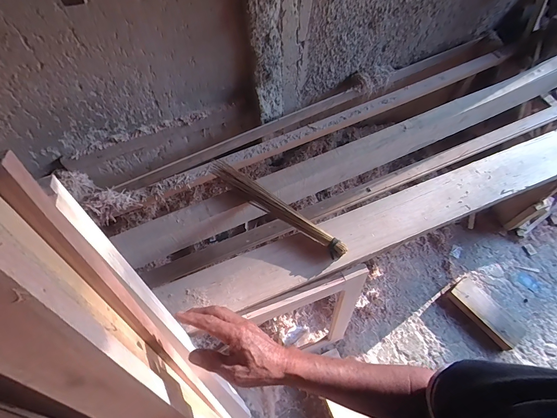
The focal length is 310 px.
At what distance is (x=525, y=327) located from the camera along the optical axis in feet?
4.462

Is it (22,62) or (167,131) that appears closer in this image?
(22,62)

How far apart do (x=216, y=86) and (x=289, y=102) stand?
29.8 cm

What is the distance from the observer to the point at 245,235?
37.54 inches

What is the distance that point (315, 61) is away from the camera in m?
1.112

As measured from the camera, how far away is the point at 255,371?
390 mm

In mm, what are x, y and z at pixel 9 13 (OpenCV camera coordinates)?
(-607, -441, 690)

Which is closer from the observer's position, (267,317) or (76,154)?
(267,317)

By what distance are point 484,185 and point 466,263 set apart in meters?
0.768

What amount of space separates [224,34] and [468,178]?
85.7cm

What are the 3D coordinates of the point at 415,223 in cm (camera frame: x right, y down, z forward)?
(38.8, 4.1, 86.7)

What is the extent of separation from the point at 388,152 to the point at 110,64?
0.888m

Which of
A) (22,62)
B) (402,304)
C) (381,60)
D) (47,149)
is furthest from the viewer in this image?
(402,304)

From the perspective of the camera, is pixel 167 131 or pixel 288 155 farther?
pixel 288 155

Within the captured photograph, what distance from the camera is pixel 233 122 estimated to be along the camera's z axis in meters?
1.201

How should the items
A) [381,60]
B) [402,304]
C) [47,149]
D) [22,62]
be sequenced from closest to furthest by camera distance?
[22,62], [47,149], [381,60], [402,304]

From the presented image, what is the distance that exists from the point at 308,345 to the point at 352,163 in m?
0.787

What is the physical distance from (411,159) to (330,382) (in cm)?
151.3

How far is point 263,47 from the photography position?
956 mm

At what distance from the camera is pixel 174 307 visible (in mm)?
767

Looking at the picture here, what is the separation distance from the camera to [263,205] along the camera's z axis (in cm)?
86.4

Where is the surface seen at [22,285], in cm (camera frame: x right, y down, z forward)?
(-17.5, 5.3, 20.9)

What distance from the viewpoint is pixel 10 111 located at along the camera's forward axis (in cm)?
85.1
